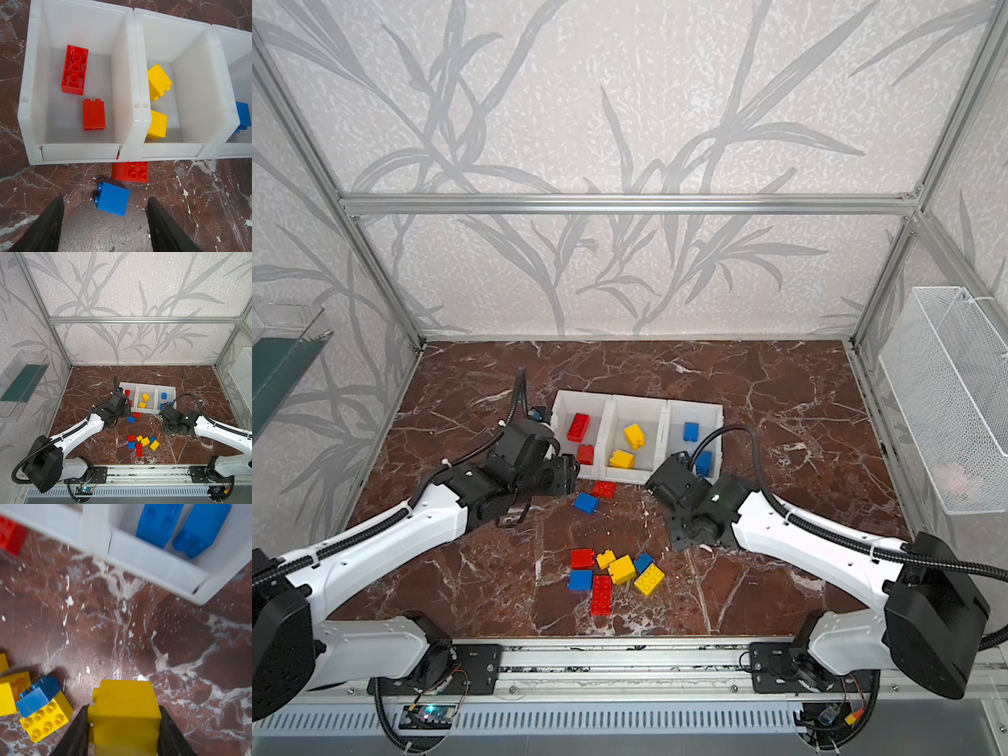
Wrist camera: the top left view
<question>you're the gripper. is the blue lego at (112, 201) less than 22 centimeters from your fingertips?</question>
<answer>yes</answer>
